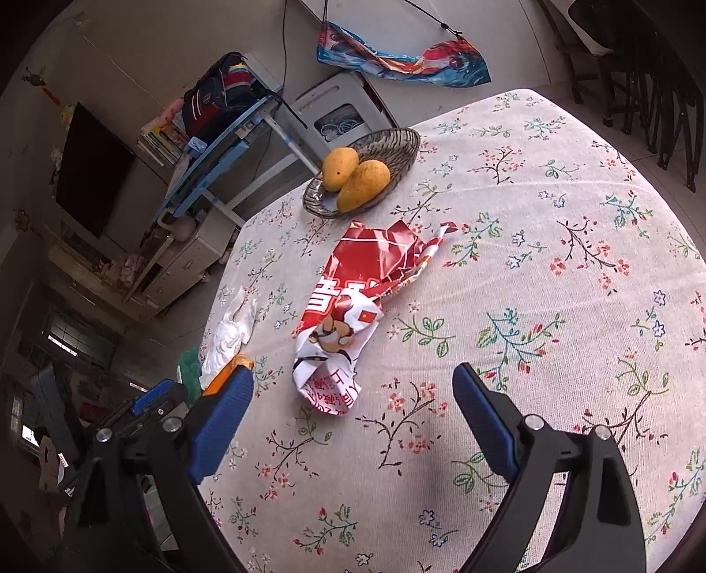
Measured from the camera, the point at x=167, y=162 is 110.1 cm away.
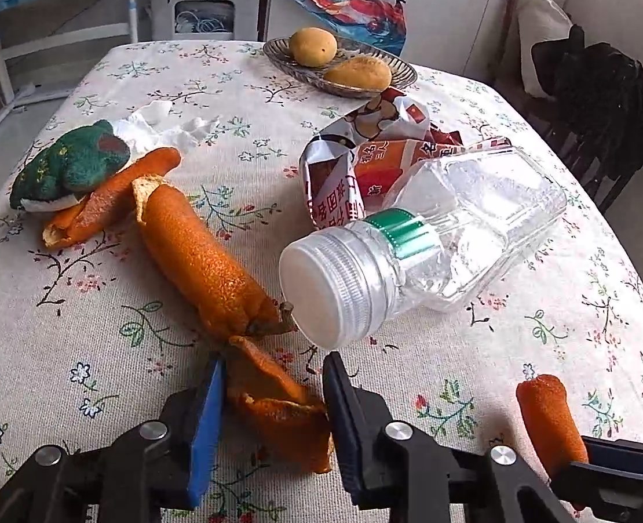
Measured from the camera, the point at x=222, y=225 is 16.9 cm away.
